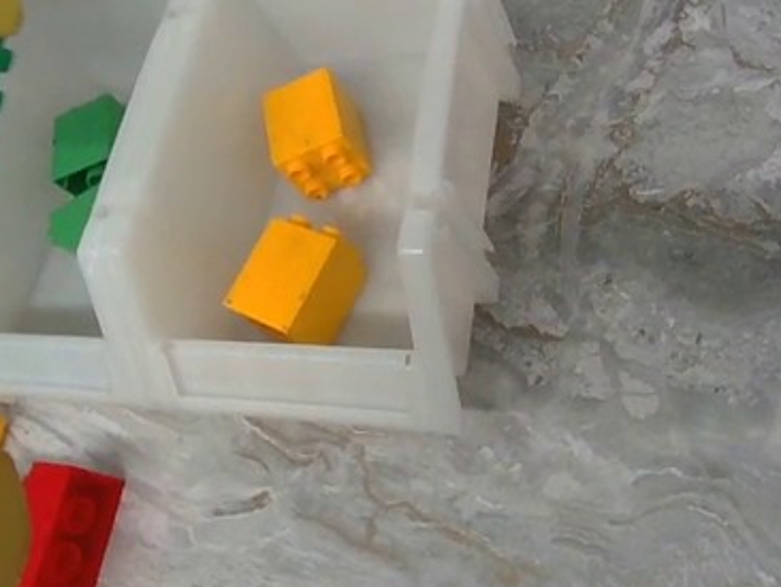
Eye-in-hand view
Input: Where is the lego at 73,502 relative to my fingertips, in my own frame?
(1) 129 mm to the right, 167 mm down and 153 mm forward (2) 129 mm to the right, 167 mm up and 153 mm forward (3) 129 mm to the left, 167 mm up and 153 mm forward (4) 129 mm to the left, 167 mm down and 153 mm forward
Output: 4
